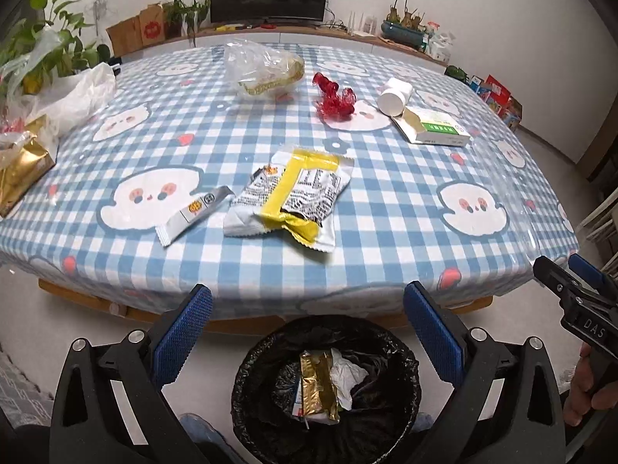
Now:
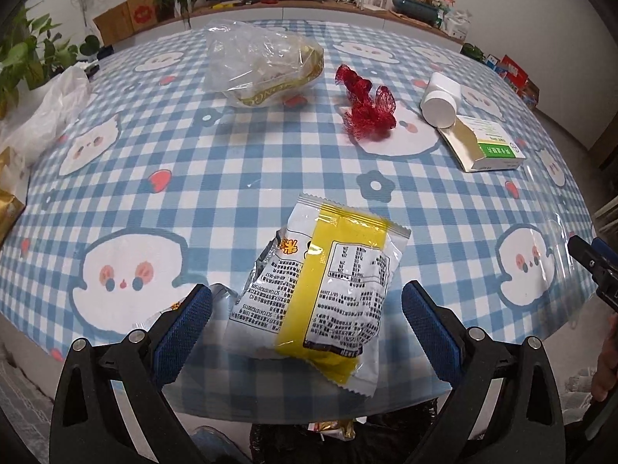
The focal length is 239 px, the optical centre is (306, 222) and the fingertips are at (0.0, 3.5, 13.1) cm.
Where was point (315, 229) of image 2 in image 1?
[289, 162]
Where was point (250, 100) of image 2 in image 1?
[253, 90]
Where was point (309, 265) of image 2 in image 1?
[285, 178]
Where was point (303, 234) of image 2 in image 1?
[281, 164]
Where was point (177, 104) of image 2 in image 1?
[197, 98]
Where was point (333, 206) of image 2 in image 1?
[301, 151]
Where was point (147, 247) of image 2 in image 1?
[173, 175]
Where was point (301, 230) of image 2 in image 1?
[280, 163]
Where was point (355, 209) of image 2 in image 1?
[318, 152]
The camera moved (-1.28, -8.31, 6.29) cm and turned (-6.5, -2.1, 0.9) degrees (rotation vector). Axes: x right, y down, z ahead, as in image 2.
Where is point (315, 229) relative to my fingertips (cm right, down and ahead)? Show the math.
Same point in image 1: (289, 162)
Lens distortion: small
With the camera's turn undone = (289, 162) rotated by (6.5, 2.1, -0.9) degrees = (296, 133)
Parallax in y = 133 − 229 = -96 px
Pixels from centre = 133 − 222 = -89 px
Depth = (focal length × move down − pixels from centre × move ahead) / parallax = (239 × (-8.31) − (-89) × 6.29) / (-96) = (-1986.09 − (-559.81)) / (-96) = -1426.28 / (-96) = 14.9 cm
Right of the camera = (x − centre x) × depth / focal length = (315 − 306) × 14.9 / 239 = 0.6 cm
Down from the camera = (y − centre y) × depth / focal length = (229 − 222) × 14.9 / 239 = 0.4 cm
From the fingertips = (right, down, depth) − fingertips = (0.6, 0.4, 14.9) − (0.0, 3.5, 13.1) = (0.6, -3.1, 1.8) cm
Is that point where the fingertips would close? no
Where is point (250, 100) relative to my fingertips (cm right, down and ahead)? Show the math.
Same point in image 1: (253, 90)
Lens distortion: too large to triangulate
Depth ≈ 15.7 cm
Right of the camera ≈ -4.1 cm
Down from the camera ≈ -9.0 cm
From the fingertips = (right, down, depth) − fingertips = (-4.1, -9.0, 15.7) − (0.0, 3.5, 13.1) = (-4.1, -12.5, 2.6) cm
Is that point where the fingertips would close? no
